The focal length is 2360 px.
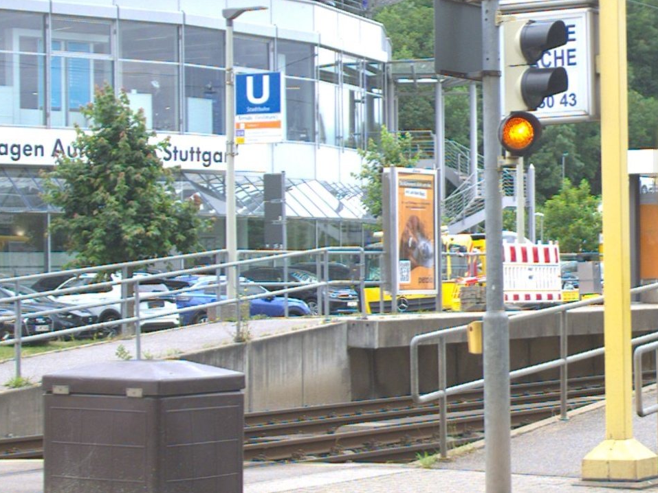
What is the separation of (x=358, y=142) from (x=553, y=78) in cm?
6343

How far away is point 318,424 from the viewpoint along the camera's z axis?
77.4ft

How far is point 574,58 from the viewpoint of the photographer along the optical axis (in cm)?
1576

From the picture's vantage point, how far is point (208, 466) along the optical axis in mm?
11958

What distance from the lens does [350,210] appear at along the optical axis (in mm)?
75109

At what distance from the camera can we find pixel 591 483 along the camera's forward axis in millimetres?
15708

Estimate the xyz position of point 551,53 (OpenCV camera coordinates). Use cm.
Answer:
(135, -116, 1424)

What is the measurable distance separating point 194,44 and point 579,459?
202 feet

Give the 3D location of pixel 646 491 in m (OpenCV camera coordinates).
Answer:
(2.07, 1.59, 15.25)

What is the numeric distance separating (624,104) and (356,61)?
204 ft

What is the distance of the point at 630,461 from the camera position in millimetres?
15475

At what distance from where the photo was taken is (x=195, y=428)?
12.0 meters

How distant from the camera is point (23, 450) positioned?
64.5 feet

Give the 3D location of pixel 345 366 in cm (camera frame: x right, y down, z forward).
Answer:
(20, 148, 2913)

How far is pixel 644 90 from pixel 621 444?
2345 millimetres

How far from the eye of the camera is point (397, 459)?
60.9ft

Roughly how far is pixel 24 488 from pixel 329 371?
13745 millimetres

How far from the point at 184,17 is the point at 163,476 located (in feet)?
190
